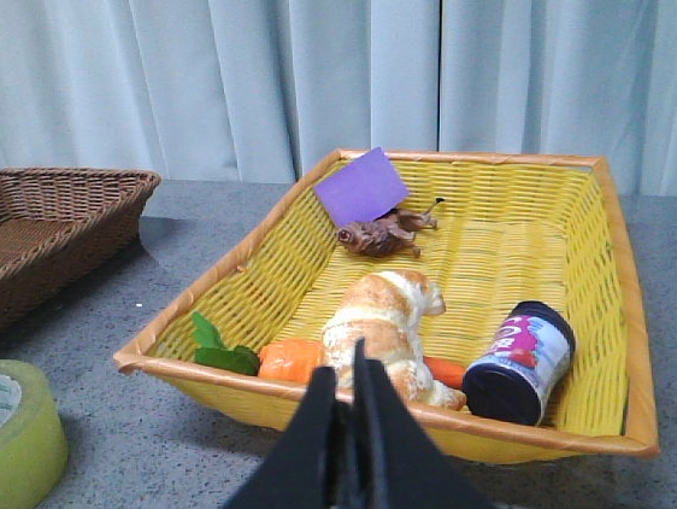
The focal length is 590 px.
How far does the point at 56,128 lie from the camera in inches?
35.09

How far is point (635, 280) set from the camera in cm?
38.8

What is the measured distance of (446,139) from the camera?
28.90 inches

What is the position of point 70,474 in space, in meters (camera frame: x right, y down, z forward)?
(-0.160, 0.131, 0.359)

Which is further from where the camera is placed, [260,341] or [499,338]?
[260,341]

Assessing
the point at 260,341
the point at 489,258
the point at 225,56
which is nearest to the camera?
the point at 260,341

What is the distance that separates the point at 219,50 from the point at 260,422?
0.54m

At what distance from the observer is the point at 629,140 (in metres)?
0.70

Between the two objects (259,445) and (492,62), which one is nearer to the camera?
(259,445)

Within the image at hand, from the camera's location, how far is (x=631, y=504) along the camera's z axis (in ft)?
1.03

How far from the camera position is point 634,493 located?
0.32 metres

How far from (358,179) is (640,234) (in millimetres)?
297

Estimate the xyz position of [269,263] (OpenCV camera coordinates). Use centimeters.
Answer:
(-5.9, 0.8, 50.0)

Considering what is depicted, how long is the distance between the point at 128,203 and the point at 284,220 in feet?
0.56

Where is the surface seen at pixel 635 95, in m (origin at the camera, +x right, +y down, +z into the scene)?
(0.336, -0.179, 0.674)

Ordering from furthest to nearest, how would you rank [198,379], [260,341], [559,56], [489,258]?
[559,56] > [489,258] > [260,341] > [198,379]

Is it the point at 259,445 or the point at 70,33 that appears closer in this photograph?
the point at 259,445

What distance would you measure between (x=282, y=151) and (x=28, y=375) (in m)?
0.49

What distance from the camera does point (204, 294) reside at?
42.5 cm

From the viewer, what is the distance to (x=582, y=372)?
36.8 cm

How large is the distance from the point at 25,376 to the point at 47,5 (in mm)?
641

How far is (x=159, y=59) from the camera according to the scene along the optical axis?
0.78 meters

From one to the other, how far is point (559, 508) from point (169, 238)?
495mm
